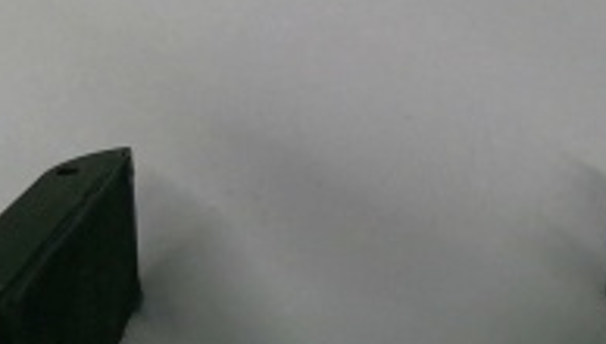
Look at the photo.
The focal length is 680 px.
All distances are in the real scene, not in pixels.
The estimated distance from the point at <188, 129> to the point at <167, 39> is 2.0 centimetres.
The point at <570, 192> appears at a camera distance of 11.1 centimetres.
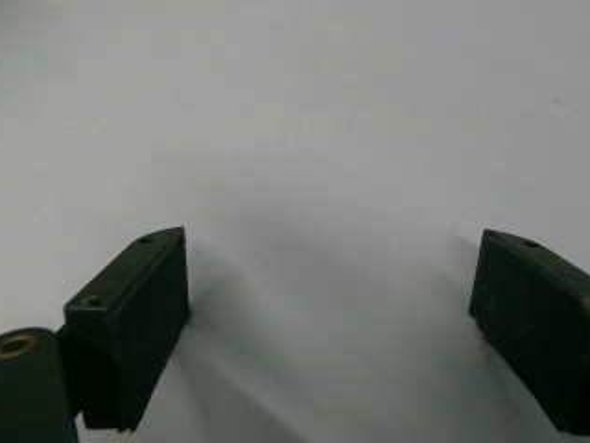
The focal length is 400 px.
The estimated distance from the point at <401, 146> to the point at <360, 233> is 4.1 centimetres.
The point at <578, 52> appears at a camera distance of 14.9 centimetres.
